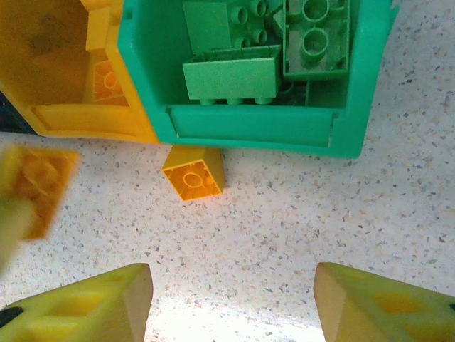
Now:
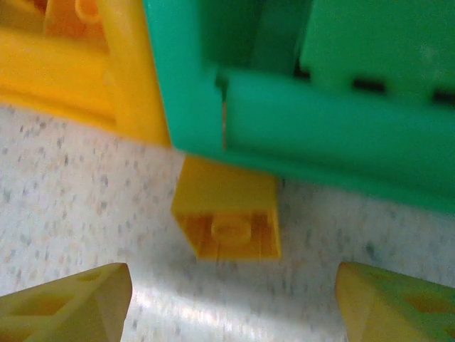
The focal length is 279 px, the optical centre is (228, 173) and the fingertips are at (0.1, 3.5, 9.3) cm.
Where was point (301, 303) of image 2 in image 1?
[239, 221]
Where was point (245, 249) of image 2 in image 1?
[203, 192]
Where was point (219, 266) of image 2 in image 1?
[197, 208]
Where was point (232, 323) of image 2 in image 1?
[206, 238]
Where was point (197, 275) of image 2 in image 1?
[186, 215]
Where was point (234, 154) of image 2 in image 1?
[183, 140]
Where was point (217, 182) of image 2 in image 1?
[182, 155]
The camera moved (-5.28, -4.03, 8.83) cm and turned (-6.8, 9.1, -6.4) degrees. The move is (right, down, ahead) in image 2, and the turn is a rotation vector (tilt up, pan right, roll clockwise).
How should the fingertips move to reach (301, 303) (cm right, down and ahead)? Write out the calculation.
In image 1: (239, 221)
Lens distortion: small
With the camera's turn undone = (239, 221) rotated by (6.8, -9.1, 6.4) degrees = (191, 186)
Disparity in y = 186 − 303 = -117 px
Pixels from centre = 186 − 173 = 13 px
Depth = (focal length × move down − pixels from centre × move ahead) / disparity = (279 × (-4.03) − 13 × 8.83) / (-117) = (-1124.37 − 114.79) / (-117) = -1239.16 / (-117) = 10.6 cm
Right of the camera = (x − centre x) × depth / focal length = (301 − 228) × 10.6 / 279 = 2.8 cm
Down from the camera = (y − centre y) × depth / focal length = (303 − 173) × 10.6 / 279 = 4.9 cm
Offset = (right, down, depth) − fingertips = (2.8, 4.9, 10.6) − (0.1, 3.5, 9.3) = (2.7, 1.4, 1.3) cm
Is that point where the fingertips would close? no
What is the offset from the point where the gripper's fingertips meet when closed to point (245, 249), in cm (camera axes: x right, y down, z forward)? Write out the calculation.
In image 1: (203, 192)
Lens distortion: small
With the camera's turn undone = (203, 192) rotated by (6.8, -9.1, 6.4) degrees = (157, 153)
Disparity in y = 153 − 249 = -96 px
Pixels from centre = 153 − 173 = -20 px
Depth = (focal length × move down − pixels from centre × move ahead) / disparity = (279 × (-4.03) − (-20) × 8.83) / (-96) = (-1124.37 − (-176.6)) / (-96) = -947.77 / (-96) = 9.9 cm
Right of the camera = (x − centre x) × depth / focal length = (245 − 228) × 9.9 / 279 = 0.6 cm
Down from the camera = (y − centre y) × depth / focal length = (249 − 173) × 9.9 / 279 = 2.7 cm
Offset = (right, down, depth) − fingertips = (0.6, 2.7, 9.9) − (0.1, 3.5, 9.3) = (0.5, -0.8, 0.6) cm
Is that point where the fingertips would close? maybe
